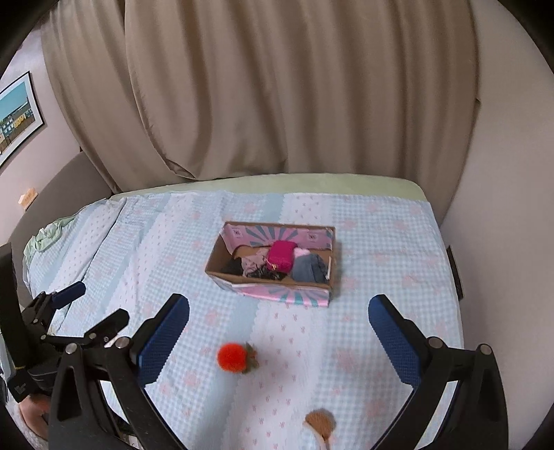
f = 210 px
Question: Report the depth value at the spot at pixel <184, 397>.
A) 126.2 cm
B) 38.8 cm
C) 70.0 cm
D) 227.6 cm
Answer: B

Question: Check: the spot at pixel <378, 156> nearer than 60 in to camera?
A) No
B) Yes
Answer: B

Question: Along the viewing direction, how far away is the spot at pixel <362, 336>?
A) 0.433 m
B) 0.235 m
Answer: A

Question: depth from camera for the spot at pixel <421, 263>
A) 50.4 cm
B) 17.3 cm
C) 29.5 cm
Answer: A

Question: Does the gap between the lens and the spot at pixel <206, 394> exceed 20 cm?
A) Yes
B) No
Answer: A

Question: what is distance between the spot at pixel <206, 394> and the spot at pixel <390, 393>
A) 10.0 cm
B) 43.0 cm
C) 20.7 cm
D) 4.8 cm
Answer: B

